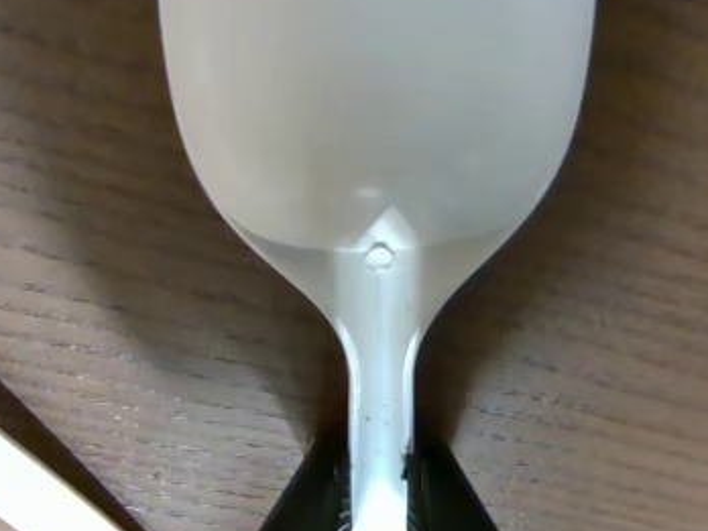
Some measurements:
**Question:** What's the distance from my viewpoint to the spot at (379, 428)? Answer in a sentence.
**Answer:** It's 87 mm away.

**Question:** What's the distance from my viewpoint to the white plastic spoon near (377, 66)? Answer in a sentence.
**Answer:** It's 61 mm away.

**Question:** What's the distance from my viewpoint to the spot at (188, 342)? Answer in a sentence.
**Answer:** It's 83 mm away.

